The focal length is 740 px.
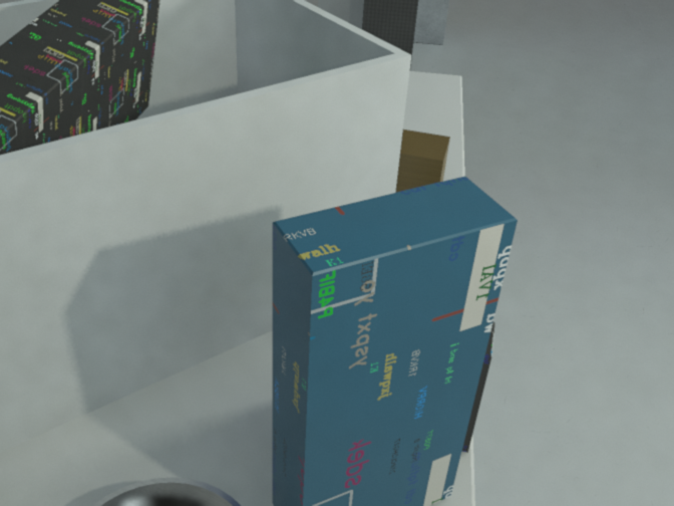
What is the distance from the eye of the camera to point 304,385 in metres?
0.289

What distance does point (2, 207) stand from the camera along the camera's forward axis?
1.073 ft

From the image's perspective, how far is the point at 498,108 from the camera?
2492 millimetres

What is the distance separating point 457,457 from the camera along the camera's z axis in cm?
37.2

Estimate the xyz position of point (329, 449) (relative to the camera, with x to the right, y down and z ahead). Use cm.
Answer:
(-0.3, 8.4, 31.6)

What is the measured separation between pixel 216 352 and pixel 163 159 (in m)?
0.148

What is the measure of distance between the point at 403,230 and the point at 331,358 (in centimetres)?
5.6

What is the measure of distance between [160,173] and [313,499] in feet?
0.570

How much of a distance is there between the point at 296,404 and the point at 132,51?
24.3cm

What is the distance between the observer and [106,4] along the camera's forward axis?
410 millimetres

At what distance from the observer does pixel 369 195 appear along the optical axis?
47.7 cm

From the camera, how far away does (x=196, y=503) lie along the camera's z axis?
365 millimetres

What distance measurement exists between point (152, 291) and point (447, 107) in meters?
0.456

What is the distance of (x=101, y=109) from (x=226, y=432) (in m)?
0.198

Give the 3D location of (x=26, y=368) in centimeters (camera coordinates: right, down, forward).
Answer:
(-16.2, 6.0, 38.1)

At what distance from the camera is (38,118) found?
35.5cm

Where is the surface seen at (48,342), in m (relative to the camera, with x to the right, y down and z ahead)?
(-0.150, 0.047, 0.381)

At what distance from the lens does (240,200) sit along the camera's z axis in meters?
0.412
